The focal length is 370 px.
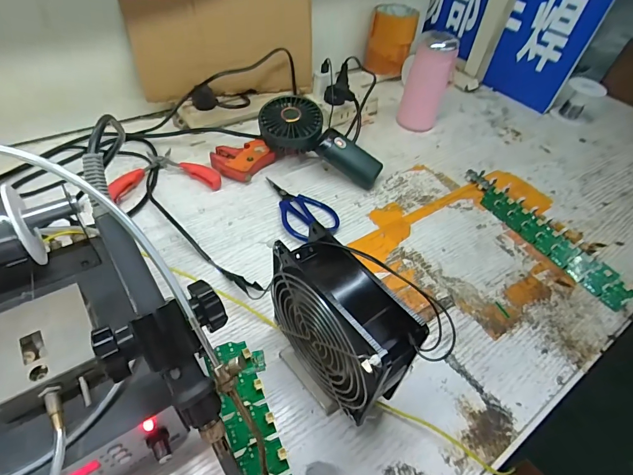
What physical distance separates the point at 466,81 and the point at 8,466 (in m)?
0.821

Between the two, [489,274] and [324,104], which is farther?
[324,104]

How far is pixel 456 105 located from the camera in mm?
683

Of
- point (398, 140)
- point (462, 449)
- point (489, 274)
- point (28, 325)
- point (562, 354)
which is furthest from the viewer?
point (398, 140)

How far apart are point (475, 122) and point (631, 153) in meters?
0.248

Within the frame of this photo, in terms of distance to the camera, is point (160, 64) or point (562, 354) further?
point (160, 64)

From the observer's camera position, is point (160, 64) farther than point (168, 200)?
Yes

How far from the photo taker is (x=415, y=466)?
0.293 meters

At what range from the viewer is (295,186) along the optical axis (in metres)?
0.506

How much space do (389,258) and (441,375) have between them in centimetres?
14.0

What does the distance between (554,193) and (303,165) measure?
0.362 m

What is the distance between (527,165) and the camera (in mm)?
570

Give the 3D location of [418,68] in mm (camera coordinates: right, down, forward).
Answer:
(154, -255, 562)

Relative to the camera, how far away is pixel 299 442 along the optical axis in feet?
0.978

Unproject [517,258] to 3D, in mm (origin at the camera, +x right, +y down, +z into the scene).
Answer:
(242, 25, 447)

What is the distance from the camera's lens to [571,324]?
39.0cm

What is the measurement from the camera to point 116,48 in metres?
0.509

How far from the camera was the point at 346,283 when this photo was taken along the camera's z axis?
0.251 m

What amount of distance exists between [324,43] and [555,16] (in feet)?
1.282

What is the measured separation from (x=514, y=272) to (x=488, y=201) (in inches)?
4.34

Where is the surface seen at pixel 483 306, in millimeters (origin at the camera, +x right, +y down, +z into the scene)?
(179, 74, 397)

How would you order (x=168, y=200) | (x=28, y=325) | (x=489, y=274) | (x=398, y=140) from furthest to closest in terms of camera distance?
1. (x=398, y=140)
2. (x=168, y=200)
3. (x=489, y=274)
4. (x=28, y=325)

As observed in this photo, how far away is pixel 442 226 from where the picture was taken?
0.474m
